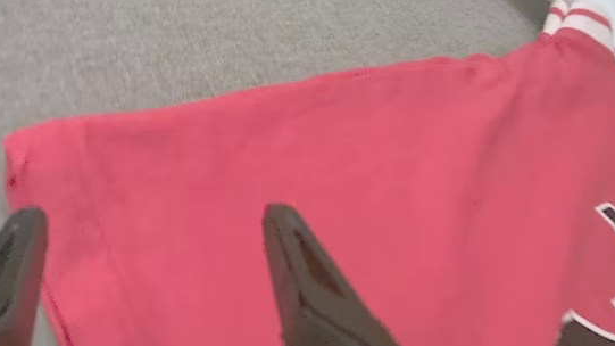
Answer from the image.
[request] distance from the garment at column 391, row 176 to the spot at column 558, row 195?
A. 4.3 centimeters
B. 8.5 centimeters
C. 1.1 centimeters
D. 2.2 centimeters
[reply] B. 8.5 centimeters
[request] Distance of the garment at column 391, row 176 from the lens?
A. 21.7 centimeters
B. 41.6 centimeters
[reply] A. 21.7 centimeters
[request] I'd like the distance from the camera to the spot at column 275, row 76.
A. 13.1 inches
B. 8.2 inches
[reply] B. 8.2 inches
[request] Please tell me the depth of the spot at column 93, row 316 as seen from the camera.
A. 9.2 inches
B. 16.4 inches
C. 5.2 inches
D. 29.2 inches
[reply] C. 5.2 inches
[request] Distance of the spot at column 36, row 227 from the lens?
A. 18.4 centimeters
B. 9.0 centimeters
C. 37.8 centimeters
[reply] B. 9.0 centimeters
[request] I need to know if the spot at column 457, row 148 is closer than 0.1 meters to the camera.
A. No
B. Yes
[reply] A. No
